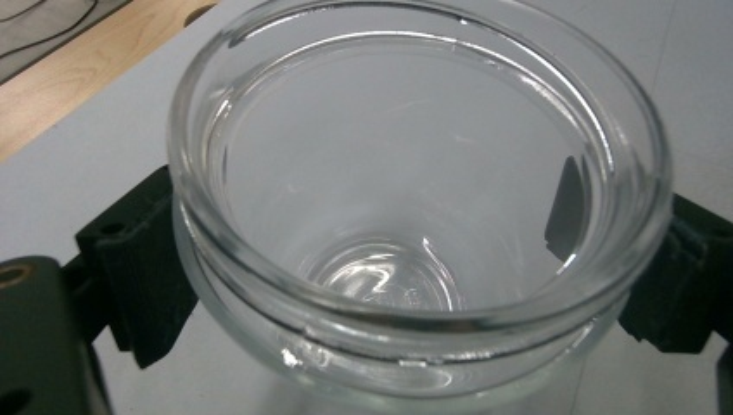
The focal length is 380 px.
**Which of the jar at (415,217) and point (151,225) is at the greater distance from the camera?**
The jar at (415,217)

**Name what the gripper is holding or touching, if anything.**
a clear glass jar

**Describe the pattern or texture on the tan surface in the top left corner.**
wood grain

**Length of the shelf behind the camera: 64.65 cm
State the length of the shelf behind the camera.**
64.65 cm

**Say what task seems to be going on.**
gripping a glass jar

